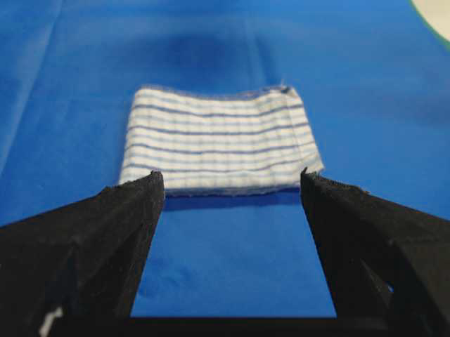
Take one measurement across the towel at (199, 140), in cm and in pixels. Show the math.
Actual span ~ 18.6 cm
Edge pixels: (126, 140), (313, 140)
Span in the image = 313 - 126 = 187 px
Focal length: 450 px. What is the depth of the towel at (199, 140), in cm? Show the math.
Depth = focal length * actual span / span in the image = 450 * 18.6 / 187 = 44.8 cm
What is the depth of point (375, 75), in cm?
54.0
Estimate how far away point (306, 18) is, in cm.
62.6
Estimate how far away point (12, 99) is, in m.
0.50
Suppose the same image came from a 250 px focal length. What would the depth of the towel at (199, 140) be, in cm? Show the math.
Depth = focal length * actual span / span in the image = 250 * 18.6 / 187 = 24.9 cm
